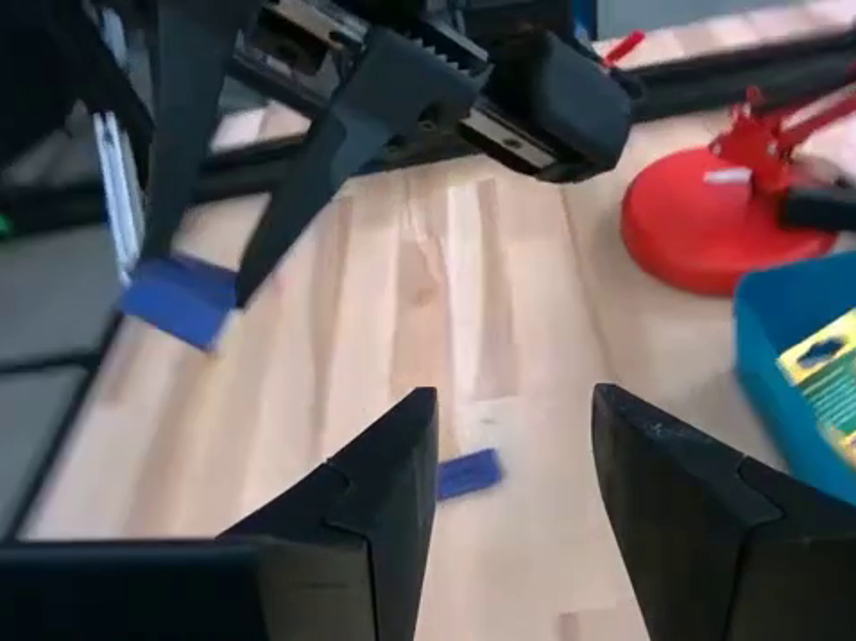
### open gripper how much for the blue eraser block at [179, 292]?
2.3 cm

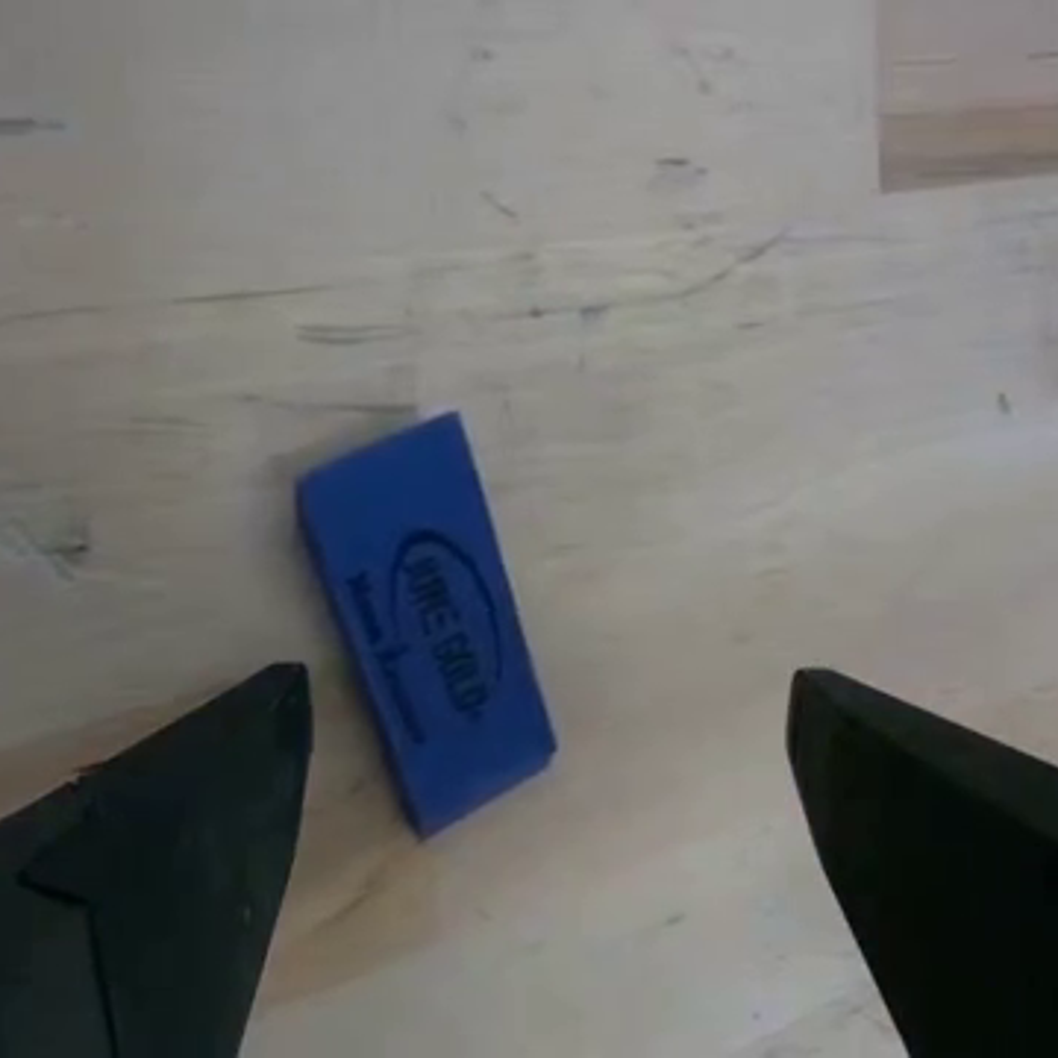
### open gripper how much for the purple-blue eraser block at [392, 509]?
2.0 cm

